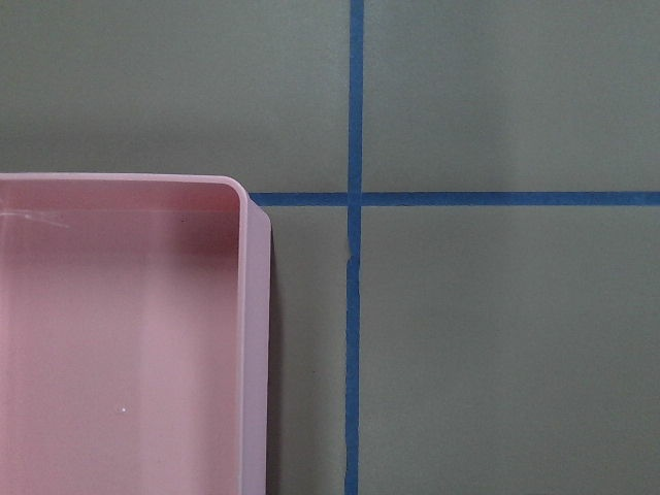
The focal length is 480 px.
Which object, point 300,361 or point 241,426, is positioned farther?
point 300,361

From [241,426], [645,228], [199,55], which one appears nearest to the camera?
[241,426]

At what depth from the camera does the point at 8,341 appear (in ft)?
1.233

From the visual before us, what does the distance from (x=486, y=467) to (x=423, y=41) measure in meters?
0.318

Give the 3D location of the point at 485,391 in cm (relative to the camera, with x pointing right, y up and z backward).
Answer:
(11.2, -10.6, -34.9)

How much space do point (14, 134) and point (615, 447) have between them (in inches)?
20.32

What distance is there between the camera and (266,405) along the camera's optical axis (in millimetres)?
356

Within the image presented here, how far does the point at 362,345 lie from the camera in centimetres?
35.6

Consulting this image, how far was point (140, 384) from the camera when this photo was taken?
36.7cm

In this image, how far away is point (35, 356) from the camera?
37.4 centimetres

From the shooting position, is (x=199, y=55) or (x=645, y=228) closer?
(x=645, y=228)

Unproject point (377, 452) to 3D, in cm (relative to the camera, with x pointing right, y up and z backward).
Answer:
(3.5, -15.3, -35.4)

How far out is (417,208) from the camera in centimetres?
35.5

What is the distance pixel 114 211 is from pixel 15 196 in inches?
2.58

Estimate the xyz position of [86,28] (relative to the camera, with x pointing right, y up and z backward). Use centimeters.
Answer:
(-19.6, 17.4, -37.9)

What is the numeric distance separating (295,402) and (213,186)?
0.592ft

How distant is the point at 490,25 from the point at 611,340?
246 millimetres

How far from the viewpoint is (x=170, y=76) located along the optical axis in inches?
14.66

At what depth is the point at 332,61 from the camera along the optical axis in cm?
36.2

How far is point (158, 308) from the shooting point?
14.43 inches

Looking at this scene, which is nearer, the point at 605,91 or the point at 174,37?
the point at 605,91

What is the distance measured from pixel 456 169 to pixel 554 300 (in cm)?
11.9

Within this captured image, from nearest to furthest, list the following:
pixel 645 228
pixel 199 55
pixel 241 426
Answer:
pixel 241 426
pixel 645 228
pixel 199 55
